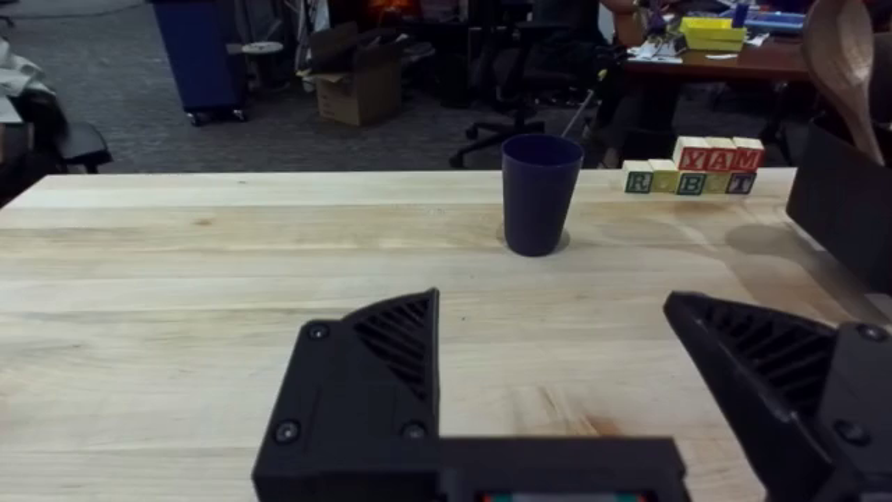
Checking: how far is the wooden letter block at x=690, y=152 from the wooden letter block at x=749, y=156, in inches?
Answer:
A string stretched from the wooden letter block at x=690, y=152 to the wooden letter block at x=749, y=156 would measure 2.7 in.
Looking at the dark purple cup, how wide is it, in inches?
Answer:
The width across the dark purple cup works out to 2.4 in.
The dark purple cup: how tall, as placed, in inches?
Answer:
As it sits, the dark purple cup is 4.1 in tall.
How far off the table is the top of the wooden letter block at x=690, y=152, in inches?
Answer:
Measured up from the table, the highest point of the wooden letter block at x=690, y=152 is at 2.2 in.
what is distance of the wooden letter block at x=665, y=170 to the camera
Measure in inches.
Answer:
In this image, the depth of the wooden letter block at x=665, y=170 is roughly 23.9 in.
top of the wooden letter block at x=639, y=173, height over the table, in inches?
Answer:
The top of the wooden letter block at x=639, y=173 is 1.0 in above the table.
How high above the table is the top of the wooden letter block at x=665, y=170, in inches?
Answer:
Measured up from the table, the highest point of the wooden letter block at x=665, y=170 is at 1.1 in.
